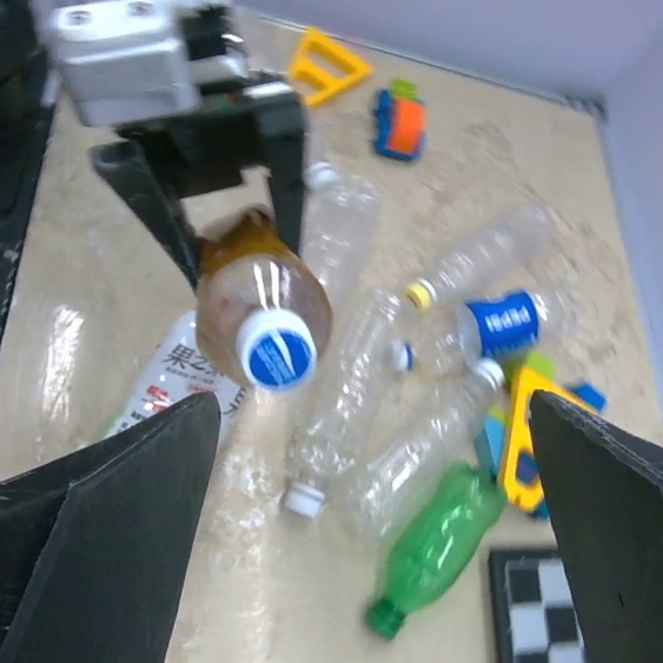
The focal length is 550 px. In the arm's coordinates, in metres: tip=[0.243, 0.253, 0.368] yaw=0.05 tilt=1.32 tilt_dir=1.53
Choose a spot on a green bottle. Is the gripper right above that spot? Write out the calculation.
Green bottle: at (448, 539)
Spot straight below the gripper: (239, 524)
Gap right in the picture ≈ 0.169 m
Gap up in the picture ≈ -0.010 m
Picture right, in the arm's axes = (cos(yaw), sin(yaw)) = (cos(0.05), sin(0.05)) = (0.999, 0.050)
Picture up, in the arm's axes = (-sin(yaw), cos(yaw)) = (-0.050, 0.999)
Move = gap right · picture right + gap up · picture up = 0.169 · (0.999, 0.050) + (-0.010) · (-0.050, 0.999) = (0.169, -0.002) m
Target = tip + move = (0.243, 0.253) + (0.169, -0.002) = (0.412, 0.251) m
Length of the move = √(0.169² + (-0.002)²) = 0.169 m
Lined up (within 0.02 m)? 0.169 ≥ 0.02, so no
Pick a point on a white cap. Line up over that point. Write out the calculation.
White cap: at (303, 500)
Spot straight below the gripper: (239, 524)
Gap right in the picture ≈ 0.047 m
Gap up in the picture ≈ 0.019 m
Picture right, in the arm's axes = (cos(yaw), sin(yaw)) = (cos(0.05), sin(0.05)) = (0.999, 0.050)
Picture up, in the arm's axes = (-sin(yaw), cos(yaw)) = (-0.050, 0.999)
Move = gap right · picture right + gap up · picture up = 0.047 · (0.999, 0.050) + 0.019 · (-0.050, 0.999) = (0.046, 0.021) m
Target = tip + move = (0.243, 0.253) + (0.046, 0.021) = (0.289, 0.274) m
Length of the move = √(0.046² + 0.021²) = 0.051 m
Already lined up (within 0.02 m)? 0.051 ≥ 0.02, so no
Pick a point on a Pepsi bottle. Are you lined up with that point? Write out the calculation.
Pepsi bottle: at (504, 322)
Spot straight below the gripper: (239, 524)
Gap right in the picture ≈ 0.241 m
Gap up in the picture ≈ 0.201 m
Picture right, in the arm's axes = (cos(yaw), sin(yaw)) = (cos(0.05), sin(0.05)) = (0.999, 0.050)
Picture up, in the arm's axes = (-sin(yaw), cos(yaw)) = (-0.050, 0.999)
Move = gap right · picture right + gap up · picture up = 0.241 · (0.999, 0.050) + 0.201 · (-0.050, 0.999) = (0.231, 0.213) m
Target = tip + move = (0.243, 0.253) + (0.231, 0.213) = (0.474, 0.466) m
Length of the move = √(0.231² + 0.213²) = 0.314 m
Lined up (within 0.02 m)? 0.314 ≥ 0.02, so no
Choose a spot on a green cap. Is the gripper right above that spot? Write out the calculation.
Green cap: at (381, 618)
Spot straight below the gripper: (239, 524)
Gap right in the picture ≈ 0.119 m
Gap up in the picture ≈ -0.071 m
Picture right, in the arm's axes = (cos(yaw), sin(yaw)) = (cos(0.05), sin(0.05)) = (0.999, 0.050)
Picture up, in the arm's axes = (-sin(yaw), cos(yaw)) = (-0.050, 0.999)
Move = gap right · picture right + gap up · picture up = 0.119 · (0.999, 0.050) + (-0.071) · (-0.050, 0.999) = (0.122, -0.065) m
Target = tip + move = (0.243, 0.253) + (0.122, -0.065) = (0.365, 0.188) m
Length of the move = √(0.122² + (-0.065)²) = 0.138 m
Lined up (within 0.02 m)? 0.138 ≥ 0.02, so no
